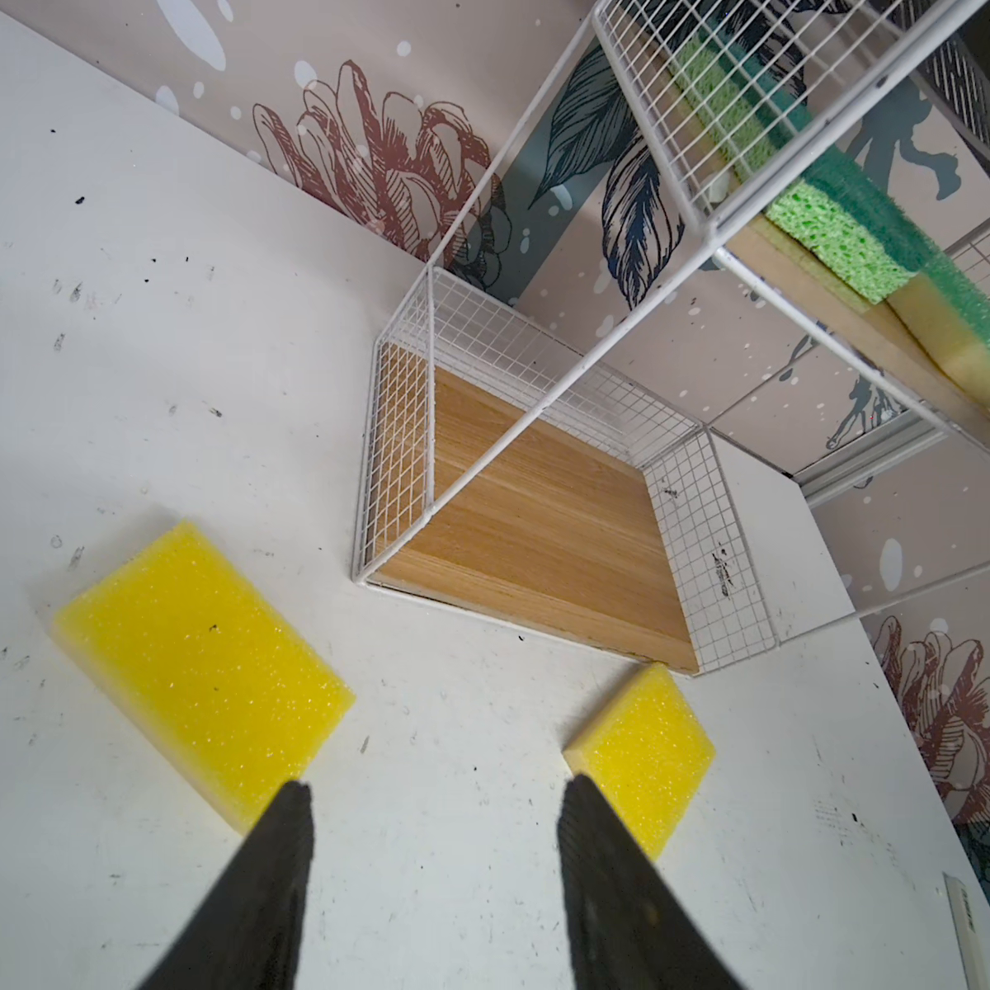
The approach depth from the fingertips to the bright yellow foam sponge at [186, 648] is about 122 mm.
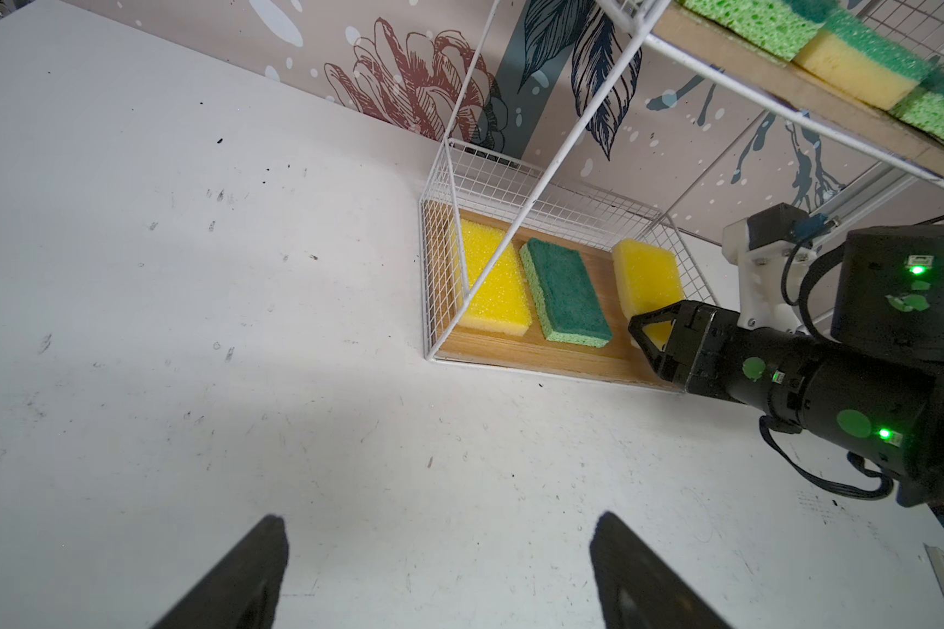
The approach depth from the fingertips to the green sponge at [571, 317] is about 263 mm.
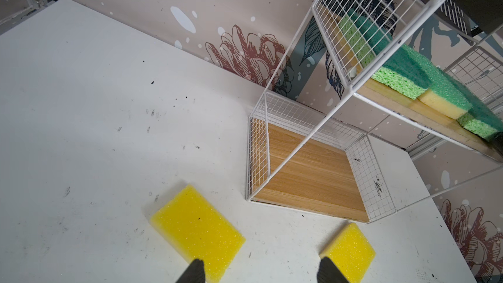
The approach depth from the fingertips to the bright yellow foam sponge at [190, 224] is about 137 mm.
